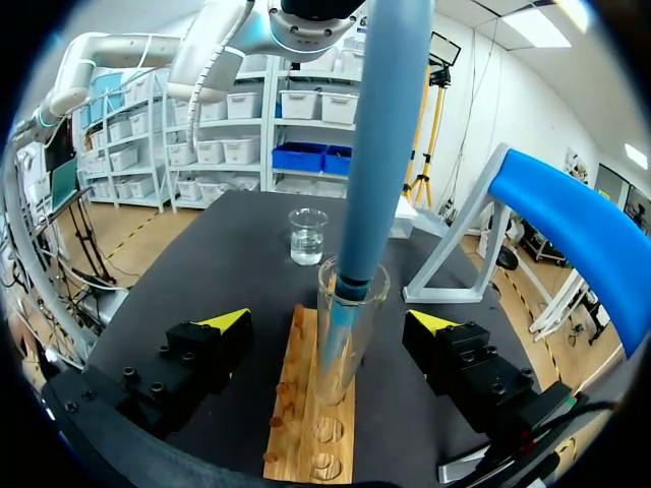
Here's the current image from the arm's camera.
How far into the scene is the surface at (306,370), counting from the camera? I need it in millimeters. Approximately 200 millimeters.
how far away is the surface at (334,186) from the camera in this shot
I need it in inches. Approximately 82.7 inches.
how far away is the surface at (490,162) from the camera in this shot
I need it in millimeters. Approximately 205 millimeters.
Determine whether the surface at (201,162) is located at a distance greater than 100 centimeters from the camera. Yes.
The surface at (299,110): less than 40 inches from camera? No.
